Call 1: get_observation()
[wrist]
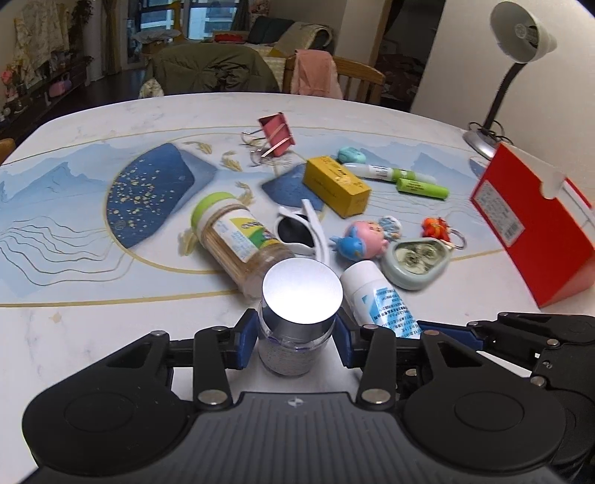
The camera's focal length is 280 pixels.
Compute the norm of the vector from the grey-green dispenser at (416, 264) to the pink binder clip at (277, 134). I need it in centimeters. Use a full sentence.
The 3D distance between the grey-green dispenser at (416, 264) and the pink binder clip at (277, 134) comes to 22.1 centimetres.
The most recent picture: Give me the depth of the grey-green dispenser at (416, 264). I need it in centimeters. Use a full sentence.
The camera is separated from the grey-green dispenser at (416, 264) by 23.8 centimetres.
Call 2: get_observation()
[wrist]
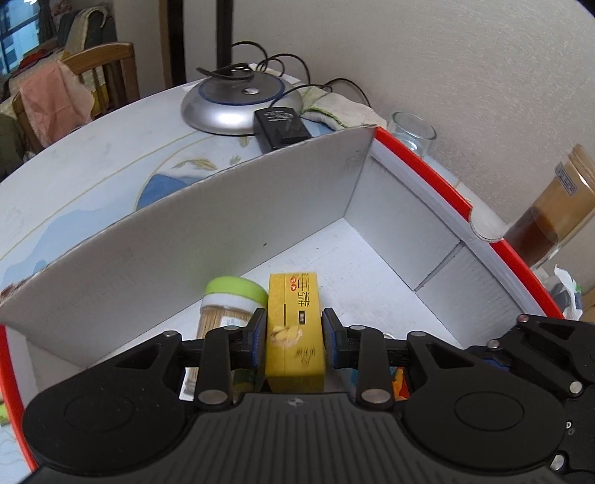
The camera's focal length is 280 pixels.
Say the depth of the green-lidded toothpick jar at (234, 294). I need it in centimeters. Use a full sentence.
Relative to the camera, the green-lidded toothpick jar at (234, 294) sits at a depth of 16.8 centimetres.
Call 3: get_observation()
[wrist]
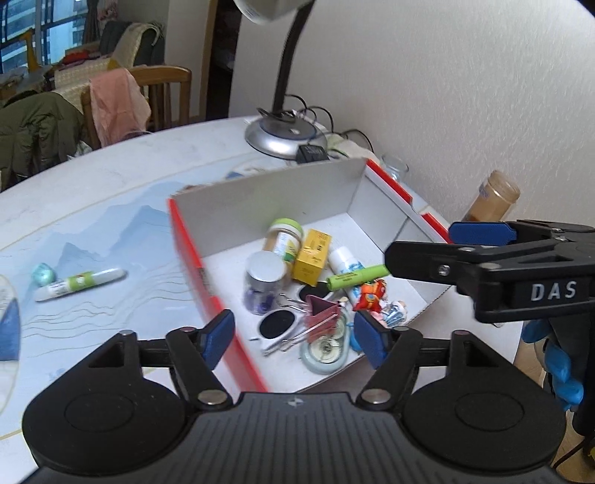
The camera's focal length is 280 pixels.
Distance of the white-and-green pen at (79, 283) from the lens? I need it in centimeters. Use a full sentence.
From the lens, the white-and-green pen at (79, 283) is about 26.1 centimetres away.
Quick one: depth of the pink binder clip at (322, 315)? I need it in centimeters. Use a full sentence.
From where the picture was taken, the pink binder clip at (322, 315) is about 25.3 centimetres away.
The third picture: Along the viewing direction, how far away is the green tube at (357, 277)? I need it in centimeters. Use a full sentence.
The camera depth at the green tube at (357, 277) is 31.8 centimetres.
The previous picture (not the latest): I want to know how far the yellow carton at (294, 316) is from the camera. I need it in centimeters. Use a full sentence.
Looking through the camera, the yellow carton at (294, 316) is about 13.7 centimetres away.
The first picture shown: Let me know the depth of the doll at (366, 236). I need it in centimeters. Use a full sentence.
In camera coordinates, the doll at (366, 236) has a depth of 22.6 centimetres.
